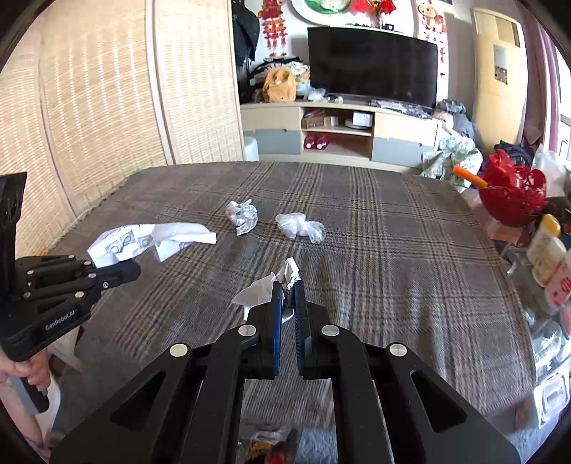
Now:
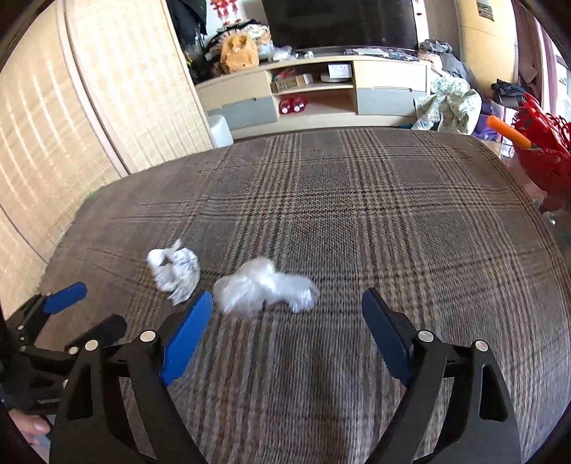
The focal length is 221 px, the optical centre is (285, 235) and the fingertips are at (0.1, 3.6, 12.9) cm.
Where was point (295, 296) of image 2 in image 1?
[314, 232]
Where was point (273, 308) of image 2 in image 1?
[300, 241]
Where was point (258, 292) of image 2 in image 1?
[297, 225]
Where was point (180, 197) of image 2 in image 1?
[236, 185]
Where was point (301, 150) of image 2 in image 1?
[322, 174]
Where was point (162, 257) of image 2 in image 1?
[237, 205]
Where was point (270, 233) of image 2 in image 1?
[300, 211]
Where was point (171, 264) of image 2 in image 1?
[243, 211]
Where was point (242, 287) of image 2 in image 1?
[288, 221]
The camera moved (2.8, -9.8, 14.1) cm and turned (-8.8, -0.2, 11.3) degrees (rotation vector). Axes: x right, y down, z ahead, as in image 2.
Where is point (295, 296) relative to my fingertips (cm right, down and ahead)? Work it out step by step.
Same point in image 1: (314, 232)
Lens distortion: small
Without the rotation = (314, 232) rotated by (8.8, 0.2, -11.3) degrees = (311, 192)
Shift in y = 192 − 296 = -104 px
Pixels from centre = 192 − 235 = -43 px
Depth = (focal length × move down − pixels from centre × move ahead) / shift = (221 × (-9.8) − (-43) × 14.1) / (-104) = (-2165.8 − (-606.3)) / (-104) = -1559.5 / (-104) = 15.0 cm
Right of the camera ≈ 0.7 cm
Down from the camera ≈ 4.3 cm
Offset = (right, down, depth) − fingertips = (0.7, 4.3, 15.0) − (0.1, 3.6, 12.9) = (0.6, 0.7, 2.1) cm
Would the fingertips close on that exact spot? no
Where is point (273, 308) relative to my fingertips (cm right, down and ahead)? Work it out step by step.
Same point in image 1: (300, 241)
Lens distortion: small
Without the rotation = (300, 241) rotated by (8.8, 0.2, -11.3) degrees = (298, 204)
Shift in y = 204 − 308 = -104 px
Pixels from centre = 204 − 235 = -31 px
Depth = (focal length × move down − pixels from centre × move ahead) / shift = (221 × (-9.8) − (-31) × 14.1) / (-104) = (-2165.8 − (-437.1)) / (-104) = -1728.7 / (-104) = 16.6 cm
Right of the camera ≈ -0.9 cm
Down from the camera ≈ 5.8 cm
Offset = (right, down, depth) − fingertips = (-0.9, 5.8, 16.6) − (0.1, 3.6, 12.9) = (-1.0, 2.2, 3.7) cm
Would the fingertips close on that exact spot? no
